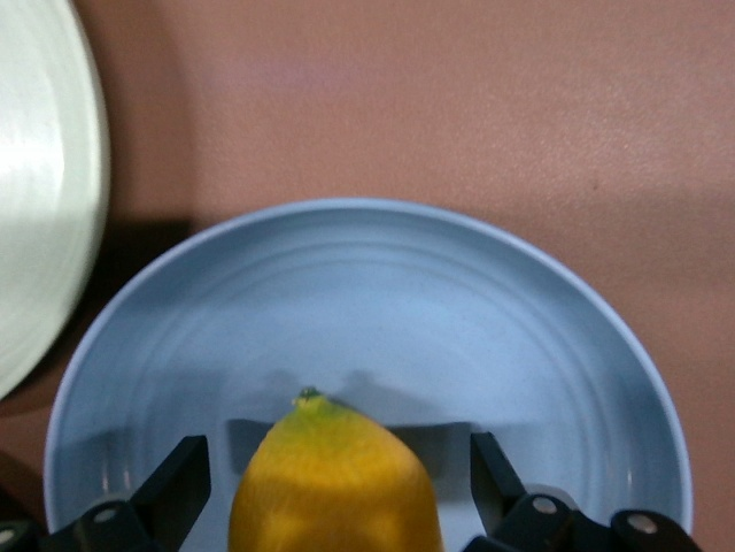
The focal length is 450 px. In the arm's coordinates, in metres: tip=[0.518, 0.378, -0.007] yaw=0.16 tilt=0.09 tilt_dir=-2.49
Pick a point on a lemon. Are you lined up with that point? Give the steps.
Lemon: at (335, 477)
Spot straight below the gripper: (340, 439)
Offset right in the image ≈ 0.006 m
Offset up in the image ≈ 0.016 m (as if seen from straight overhead; perspective puts the point's pixel below the landing spot)
Image right, in the arm's axes = (cos(yaw), sin(yaw)) = (cos(0.16), sin(0.16)) = (0.987, 0.159)
Image up, in the arm's axes = (-sin(yaw), cos(yaw)) = (-0.159, 0.987)
Move = offset right × image right + offset up × image up = 0.006 × (0.987, 0.159) + 0.016 × (-0.159, 0.987) = (0.003, 0.017) m
New position = tip + move = (0.518, 0.378) + (0.003, 0.017) = (0.521, 0.395) m
Distance to move = √(0.003² + 0.017²) = 0.017 m
Lined up (within 0.02 m)? 0.017 < 0.02, so yes
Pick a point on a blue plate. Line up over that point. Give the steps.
Blue plate: at (461, 309)
Spot straight below the gripper: (340, 439)
Offset right in the image ≈ 0.041 m
Offset up in the image ≈ 0.052 m
Image right, in the arm's axes = (cos(yaw), sin(yaw)) = (cos(0.16), sin(0.16)) = (0.987, 0.159)
Image up, in the arm's axes = (-sin(yaw), cos(yaw)) = (-0.159, 0.987)
Move = offset right × image right + offset up × image up = 0.041 × (0.987, 0.159) + 0.052 × (-0.159, 0.987) = (0.032, 0.058) m
New position = tip + move = (0.518, 0.378) + (0.032, 0.058) = (0.550, 0.436) m
Distance to move = √(0.032² + 0.058²) = 0.066 m
Lined up to begin with (within 0.02 m)? 0.066 ≥ 0.02, so no
